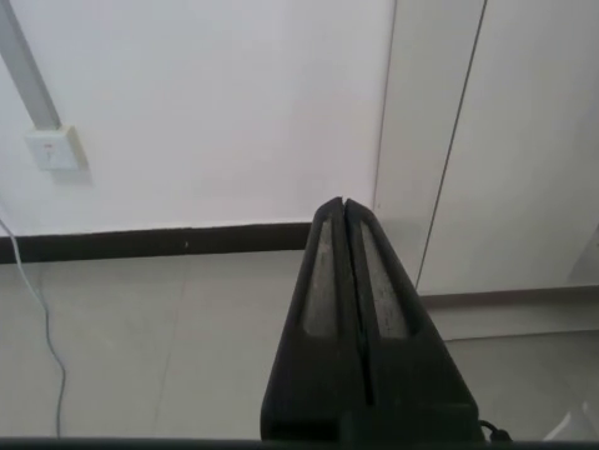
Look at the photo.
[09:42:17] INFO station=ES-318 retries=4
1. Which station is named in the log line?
Station ES-318
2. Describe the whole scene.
A closed black gripper points out over a pale floor towards a white wall with a dark skirting board. On the left, a small white box sits on the wall at the end of a grey strip, and a thin cable runs down to the floor. On the right there are plain, pale panels that look like part of a cabinet.
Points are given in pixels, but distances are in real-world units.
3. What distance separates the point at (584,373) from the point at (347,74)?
About 62 cm
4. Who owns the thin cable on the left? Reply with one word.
Unknown
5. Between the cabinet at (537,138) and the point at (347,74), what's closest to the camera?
The cabinet at (537,138)
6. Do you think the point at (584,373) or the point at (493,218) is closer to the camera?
The point at (493,218)
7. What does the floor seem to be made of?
It seems to be made of smooth, pale tiles.
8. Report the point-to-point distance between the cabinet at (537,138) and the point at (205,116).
About 47 cm
